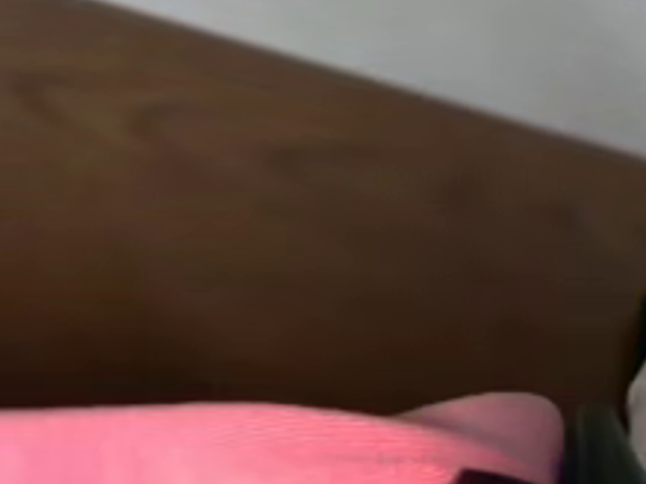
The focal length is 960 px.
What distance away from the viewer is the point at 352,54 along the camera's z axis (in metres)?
0.806

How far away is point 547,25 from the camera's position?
0.712 metres

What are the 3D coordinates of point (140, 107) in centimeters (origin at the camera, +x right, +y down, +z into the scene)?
(-13.8, -10.7, 79.8)

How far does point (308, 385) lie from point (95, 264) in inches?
6.75

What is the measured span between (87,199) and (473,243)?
0.929 ft

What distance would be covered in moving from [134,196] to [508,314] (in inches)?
11.35

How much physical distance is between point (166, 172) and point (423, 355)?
0.788 feet

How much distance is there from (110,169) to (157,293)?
4.47 inches

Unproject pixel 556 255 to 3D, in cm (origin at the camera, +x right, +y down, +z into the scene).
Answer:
(18.3, 1.2, 74.4)

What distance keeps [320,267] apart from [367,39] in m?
0.196

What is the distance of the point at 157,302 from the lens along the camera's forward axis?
0.708 metres

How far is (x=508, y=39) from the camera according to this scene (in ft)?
2.424

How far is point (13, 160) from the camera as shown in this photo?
763 mm

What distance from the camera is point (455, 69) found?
2.565 ft

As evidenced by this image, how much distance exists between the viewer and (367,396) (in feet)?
2.215

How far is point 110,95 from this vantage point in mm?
802

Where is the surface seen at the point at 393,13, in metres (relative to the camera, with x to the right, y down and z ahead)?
(0.056, -0.181, 0.755)

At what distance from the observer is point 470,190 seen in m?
0.774
